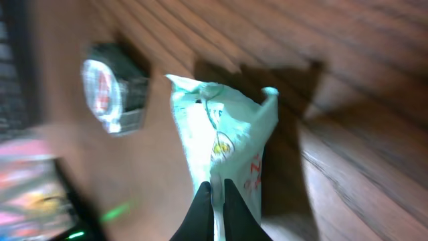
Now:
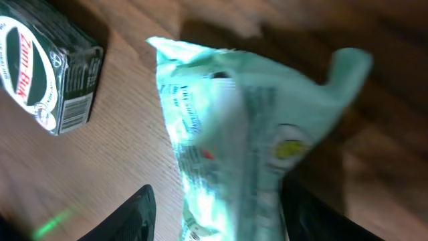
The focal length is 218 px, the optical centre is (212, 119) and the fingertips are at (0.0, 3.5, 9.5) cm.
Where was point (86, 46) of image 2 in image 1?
[139, 78]
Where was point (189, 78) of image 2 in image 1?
[186, 102]
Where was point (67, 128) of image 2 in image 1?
[128, 132]
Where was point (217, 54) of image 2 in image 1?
[202, 87]
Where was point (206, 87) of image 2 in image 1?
[192, 108]
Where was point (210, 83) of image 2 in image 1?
[193, 106]
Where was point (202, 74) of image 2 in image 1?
[192, 100]
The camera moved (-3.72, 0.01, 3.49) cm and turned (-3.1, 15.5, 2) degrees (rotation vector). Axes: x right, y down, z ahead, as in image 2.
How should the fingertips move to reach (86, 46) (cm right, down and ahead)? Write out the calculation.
In image 1: (139, 78)
Lens distortion: small
Without the rotation = (139, 78) rotated by (3.1, -15.5, -2) degrees = (61, 63)
Shift in x = 61 - 86 = -25 px
Pixels from centre = 61 - 212 = -151 px
Depth = (focal length * move right - pixels from centre * move ahead) / shift = (218 * (-3.72) - (-151) * 3.49) / (-25) = (-810.96 - (-526.99)) / (-25) = -283.97 / (-25) = 11.4 cm
Right of the camera = (x - centre x) * depth / focal length = (86 - 212) * 11.4 / 218 = -6.6 cm
Down from the camera = (y - centre y) * depth / focal length = (46 - 119) * 11.4 / 218 = -3.8 cm
From the fingertips = (right, down, depth) - fingertips = (-6.6, -3.8, 11.4) - (0.0, 3.5, 9.5) = (-6.6, -7.3, 1.9) cm
Between the fingers? no
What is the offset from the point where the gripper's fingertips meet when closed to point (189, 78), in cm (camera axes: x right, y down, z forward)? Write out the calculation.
In image 1: (186, 102)
Lens distortion: small
Without the rotation = (186, 102) rotated by (3.1, -15.5, -2) degrees = (121, 90)
Shift in x = 121 - 189 = -68 px
Pixels from centre = 121 - 212 = -91 px
Depth = (focal length * move right - pixels from centre * move ahead) / shift = (218 * (-3.72) - (-91) * 3.49) / (-68) = (-810.96 - (-317.59)) / (-68) = -493.37 / (-68) = 7.3 cm
Right of the camera = (x - centre x) * depth / focal length = (189 - 212) * 7.3 / 218 = -0.8 cm
Down from the camera = (y - centre y) * depth / focal length = (78 - 119) * 7.3 / 218 = -1.4 cm
From the fingertips = (right, down, depth) - fingertips = (-0.8, -1.4, 7.3) - (0.0, 3.5, 9.5) = (-0.8, -4.9, -2.2) cm
Between the fingers? no
